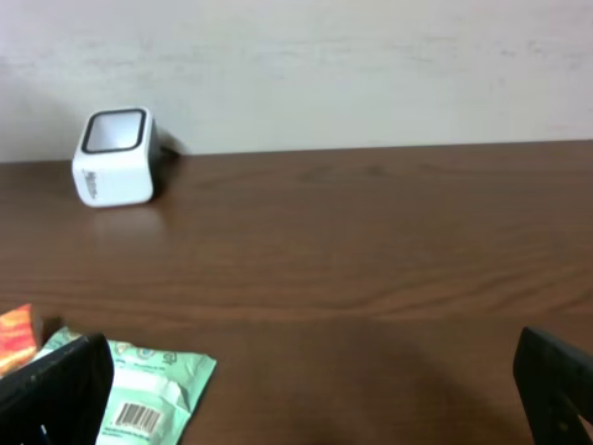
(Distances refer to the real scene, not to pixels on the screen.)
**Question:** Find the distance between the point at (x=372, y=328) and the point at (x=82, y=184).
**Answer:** 14.8 inches

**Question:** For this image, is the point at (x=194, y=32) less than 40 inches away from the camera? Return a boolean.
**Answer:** true

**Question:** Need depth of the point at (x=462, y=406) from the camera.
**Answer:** 9.9 inches

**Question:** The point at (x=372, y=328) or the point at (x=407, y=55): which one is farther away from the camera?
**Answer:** the point at (x=407, y=55)

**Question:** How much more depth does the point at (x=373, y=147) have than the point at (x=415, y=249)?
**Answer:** 8.5 inches

